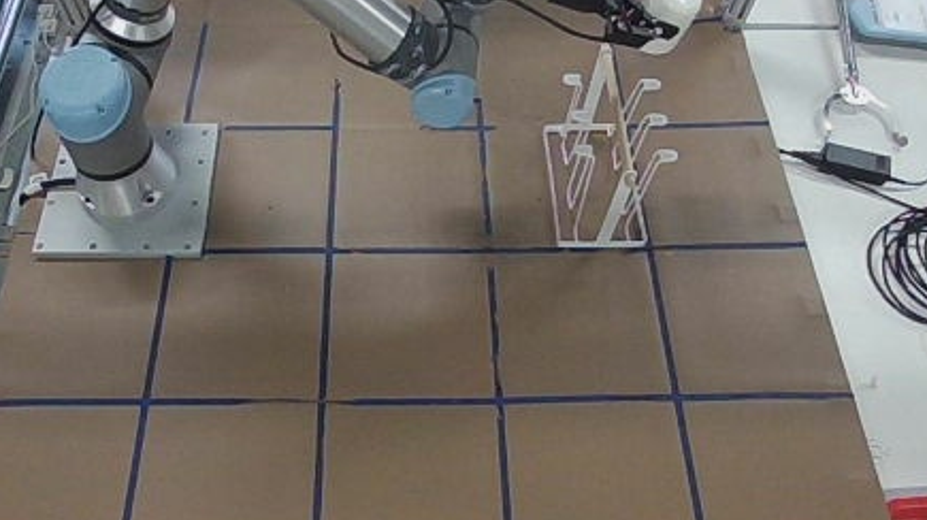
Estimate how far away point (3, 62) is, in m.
2.281
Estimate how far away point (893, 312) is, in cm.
120.3
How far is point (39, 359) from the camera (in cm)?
109.3
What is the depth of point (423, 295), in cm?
114.4
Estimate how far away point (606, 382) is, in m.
1.069
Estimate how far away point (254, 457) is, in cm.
102.6
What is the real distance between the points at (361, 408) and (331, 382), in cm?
5.6
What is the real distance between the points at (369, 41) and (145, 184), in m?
0.463
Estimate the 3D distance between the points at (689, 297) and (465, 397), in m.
0.363
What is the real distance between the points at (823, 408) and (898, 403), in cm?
17.1
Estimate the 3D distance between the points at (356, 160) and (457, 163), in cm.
16.1
